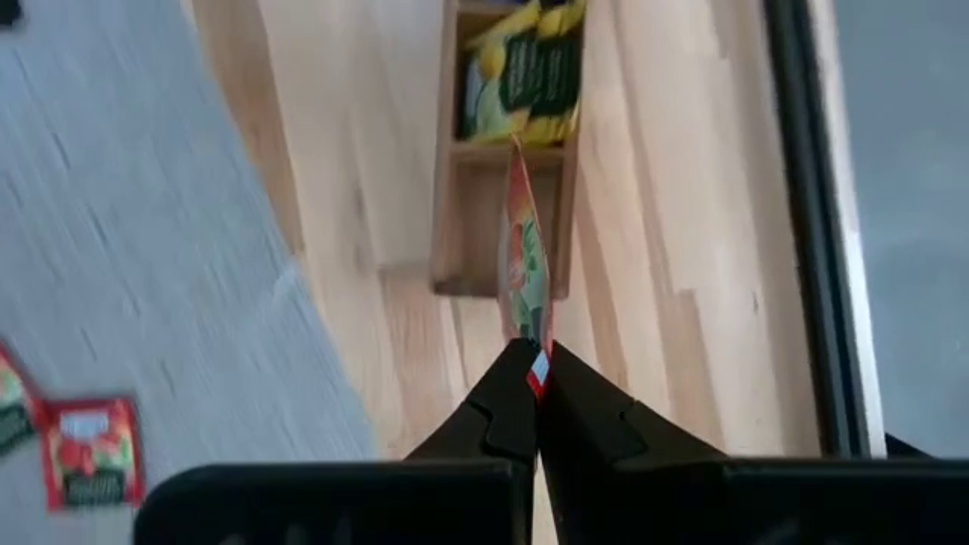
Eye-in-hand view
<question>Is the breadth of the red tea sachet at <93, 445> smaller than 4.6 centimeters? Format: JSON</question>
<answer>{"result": false}</answer>
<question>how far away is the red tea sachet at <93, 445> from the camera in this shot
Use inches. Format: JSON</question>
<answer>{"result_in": 12.9}</answer>
